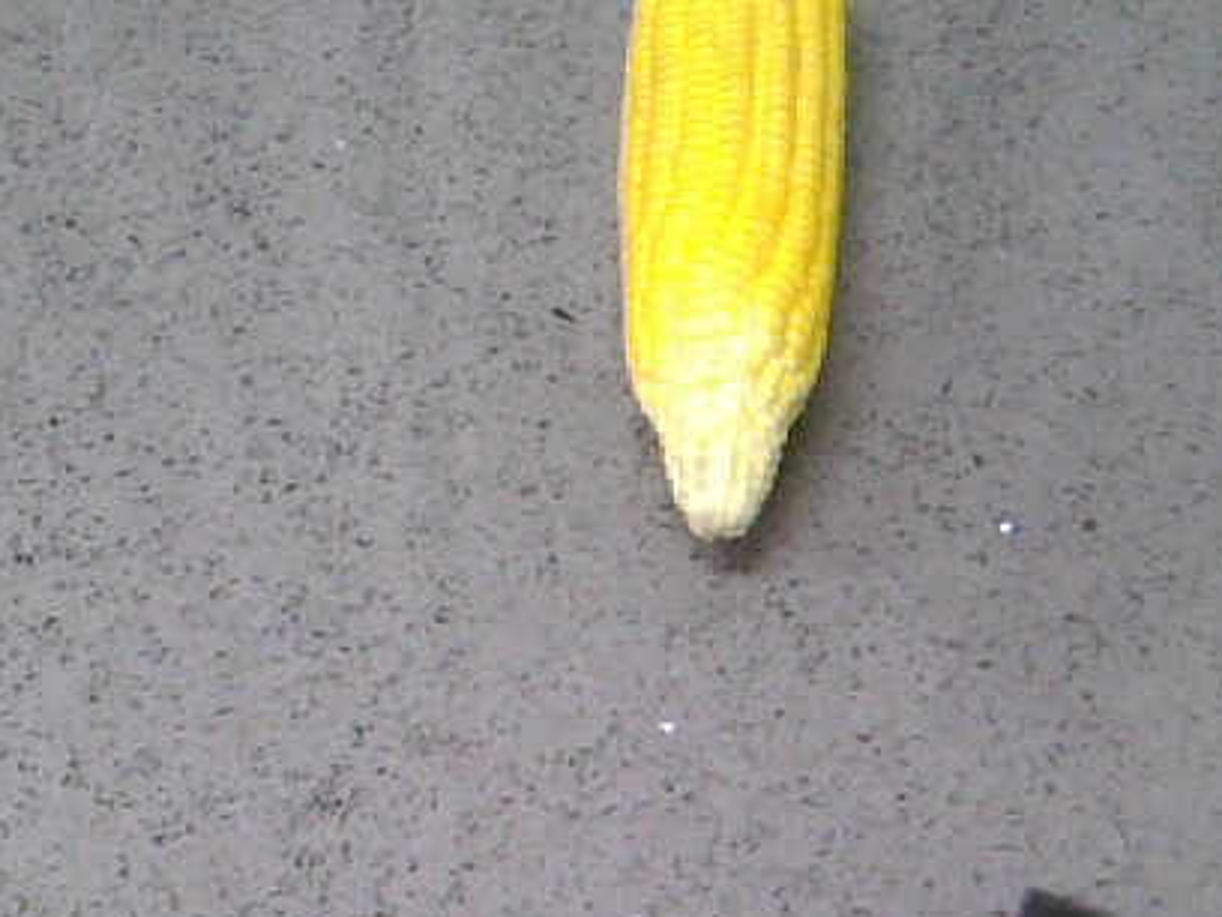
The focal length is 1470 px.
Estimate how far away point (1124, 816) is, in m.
0.278
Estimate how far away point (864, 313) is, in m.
0.347
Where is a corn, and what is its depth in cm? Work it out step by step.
Location: (735, 73)
Edge pixels: (624, 257), (834, 257)
Apparent span = 834 - 624 = 210 px
Actual span ~ 4.4 cm
Depth = focal length * actual span / apparent span = 1470 * 4.4 / 210 = 30.8 cm
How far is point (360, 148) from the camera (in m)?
0.376
